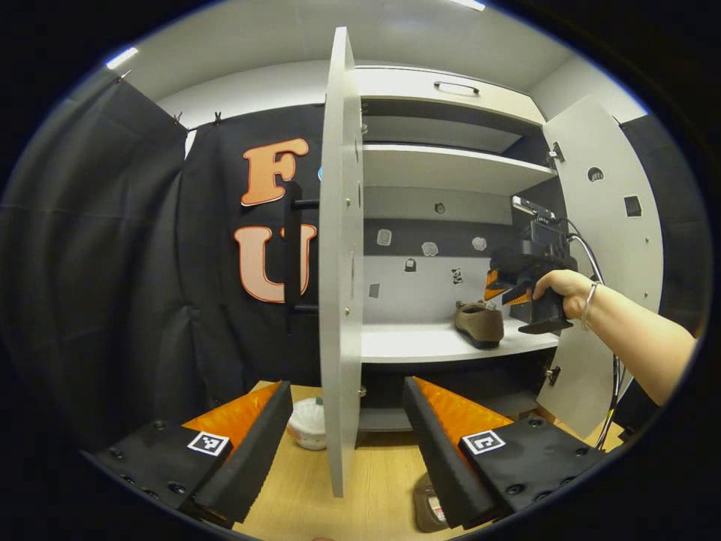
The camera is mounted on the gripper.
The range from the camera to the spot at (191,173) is 85 cm.
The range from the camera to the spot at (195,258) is 83 cm.
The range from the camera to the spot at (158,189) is 67 cm.
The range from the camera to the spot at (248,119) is 88 cm.
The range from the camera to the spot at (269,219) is 87 cm.
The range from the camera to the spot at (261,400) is 11 cm.
